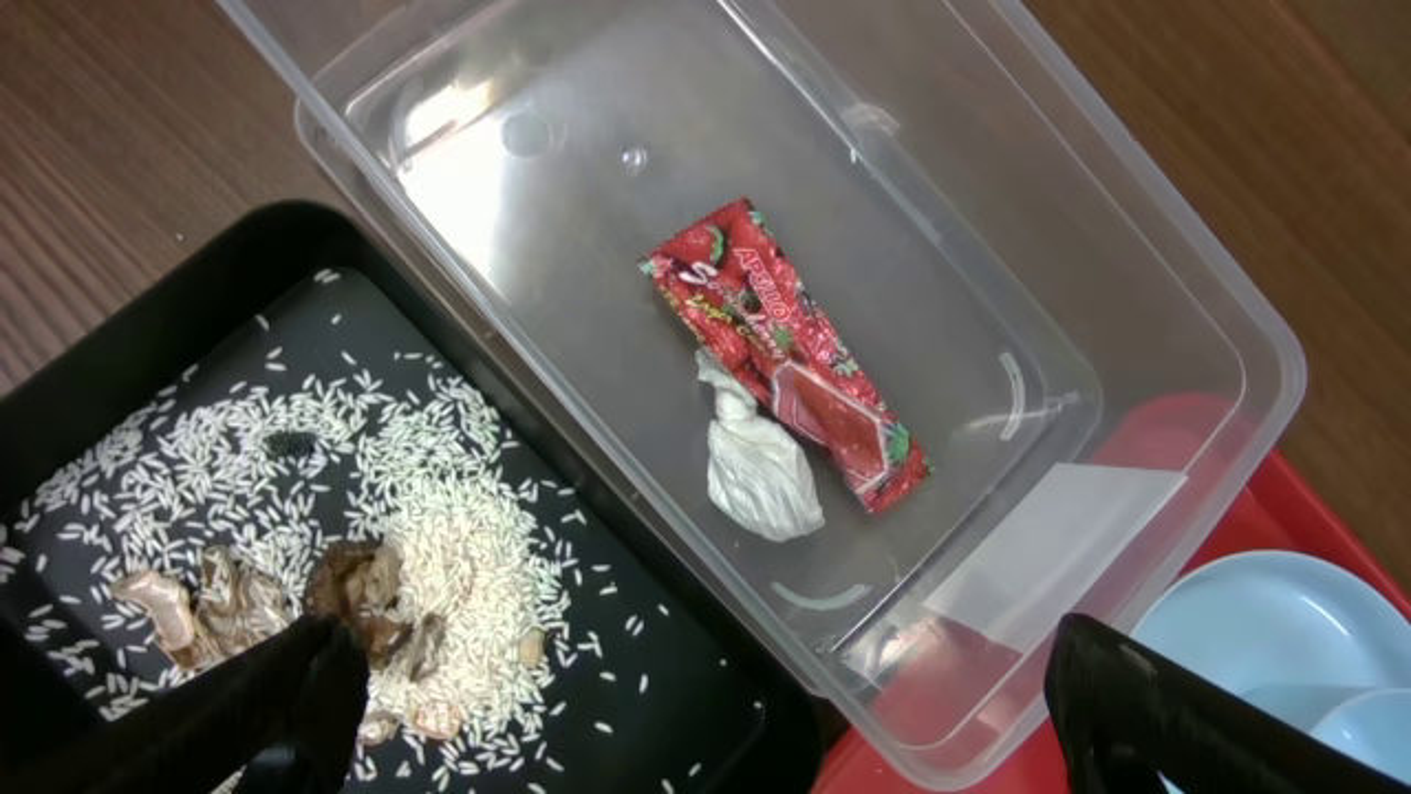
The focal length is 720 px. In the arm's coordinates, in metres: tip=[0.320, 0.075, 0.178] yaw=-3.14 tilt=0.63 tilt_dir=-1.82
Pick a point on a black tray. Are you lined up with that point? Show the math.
Black tray: at (722, 715)
Where the gripper would land if lowered straight down: (618, 556)
Gap right in the picture ≈ 0.042 m
Gap up in the picture ≈ -0.060 m
Picture right, in the arm's axes = (cos(yaw), sin(yaw)) = (cos(-3.14), sin(-3.14)) = (-1.000, -0.002)
Picture up, in the arm's axes = (-sin(yaw), cos(yaw)) = (0.002, -1.000)
Move = gap right × picture right + gap up × picture up = 0.042 × (-1.000, -0.002) + (-0.060) × (0.002, -1.000) = (-0.042, 0.060) m
New position = tip + move = (0.320, 0.075) + (-0.042, 0.060) = (0.278, 0.135) m
Length of the move = √((-0.042)² + 0.060²) = 0.073 m
Lined up (within 0.02 m)? 0.073 ≥ 0.02, so no
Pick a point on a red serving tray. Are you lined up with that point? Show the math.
Red serving tray: at (1282, 517)
Where the gripper would land if lowered straight down: (618, 556)
Gap right in the picture ≈ 0.304 m
Gap up in the picture ≈ 0.019 m
Picture right, in the arm's axes = (cos(yaw), sin(yaw)) = (cos(-3.14), sin(-3.14)) = (-1.000, -0.002)
Picture up, in the arm's axes = (-sin(yaw), cos(yaw)) = (0.002, -1.000)
Move = gap right × picture right + gap up × picture up = 0.304 × (-1.000, -0.002) + 0.019 × (0.002, -1.000) = (-0.304, -0.020) m
New position = tip + move = (0.320, 0.075) + (-0.304, -0.020) = (0.016, 0.055) m
Length of the move = √((-0.304)² + (-0.020)²) = 0.305 m
Lined up (within 0.02 m)? 0.305 ≥ 0.02, so no
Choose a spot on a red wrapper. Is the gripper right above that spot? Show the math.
Red wrapper: at (722, 272)
Where the gripper would land if lowered straight down: (618, 556)
Gap right in the picture ≈ 0.035 m
Gap up in the picture ≈ 0.110 m
Picture right, in the arm's axes = (cos(yaw), sin(yaw)) = (cos(-3.14), sin(-3.14)) = (-1.000, -0.002)
Picture up, in the arm's axes = (-sin(yaw), cos(yaw)) = (0.002, -1.000)
Move = gap right × picture right + gap up × picture up = 0.035 × (-1.000, -0.002) + 0.110 × (0.002, -1.000) = (-0.035, -0.110) m
New position = tip + move = (0.320, 0.075) + (-0.035, -0.110) = (0.285, -0.035) m
Length of the move = √((-0.035)² + (-0.110)²) = 0.115 m
Lined up (within 0.02 m)? 0.115 ≥ 0.02, so no
